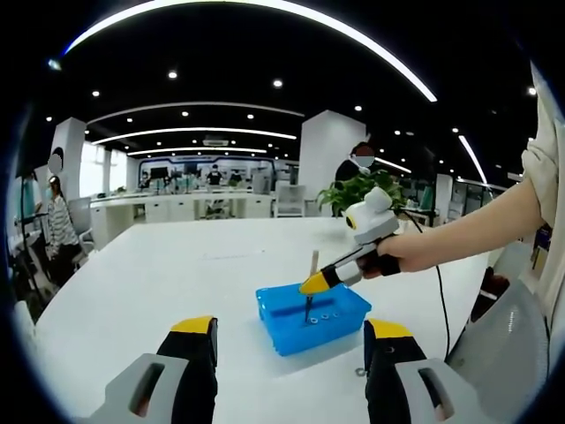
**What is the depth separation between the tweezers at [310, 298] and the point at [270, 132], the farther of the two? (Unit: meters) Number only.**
4.3

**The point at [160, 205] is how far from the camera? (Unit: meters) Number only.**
2.1

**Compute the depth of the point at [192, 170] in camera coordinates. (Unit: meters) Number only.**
4.7

